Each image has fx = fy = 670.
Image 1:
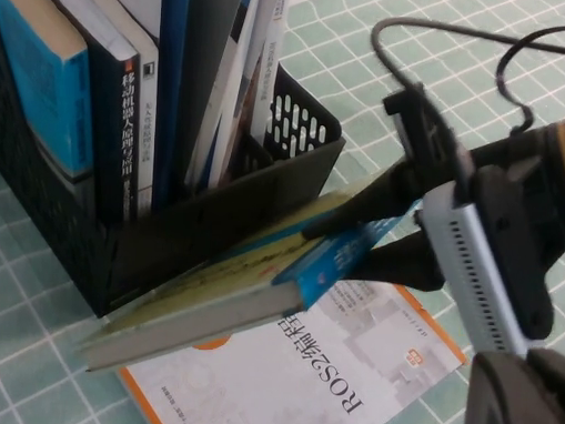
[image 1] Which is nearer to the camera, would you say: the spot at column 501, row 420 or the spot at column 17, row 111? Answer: spot at column 501, row 420
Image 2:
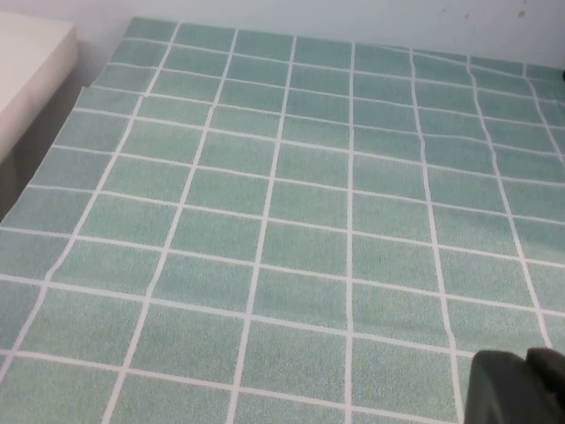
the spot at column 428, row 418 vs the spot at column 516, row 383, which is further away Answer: spot at column 428, row 418
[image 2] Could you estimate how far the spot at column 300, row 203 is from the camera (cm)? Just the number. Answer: 38.9
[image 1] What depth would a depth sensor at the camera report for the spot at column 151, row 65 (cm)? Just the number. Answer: 42.1
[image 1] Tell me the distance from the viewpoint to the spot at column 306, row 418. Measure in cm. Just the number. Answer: 53.6
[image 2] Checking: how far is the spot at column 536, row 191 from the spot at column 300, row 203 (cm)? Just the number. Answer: 15.2
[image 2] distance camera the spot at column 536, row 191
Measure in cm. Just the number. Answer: 42.6
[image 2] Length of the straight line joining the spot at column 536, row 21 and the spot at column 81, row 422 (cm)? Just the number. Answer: 46.3
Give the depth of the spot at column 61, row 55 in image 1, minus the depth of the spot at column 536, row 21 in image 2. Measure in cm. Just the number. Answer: -13.8
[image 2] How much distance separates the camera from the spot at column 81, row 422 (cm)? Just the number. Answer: 25.8
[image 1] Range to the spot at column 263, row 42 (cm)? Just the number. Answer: 46.9
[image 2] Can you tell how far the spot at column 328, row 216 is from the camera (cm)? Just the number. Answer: 38.1
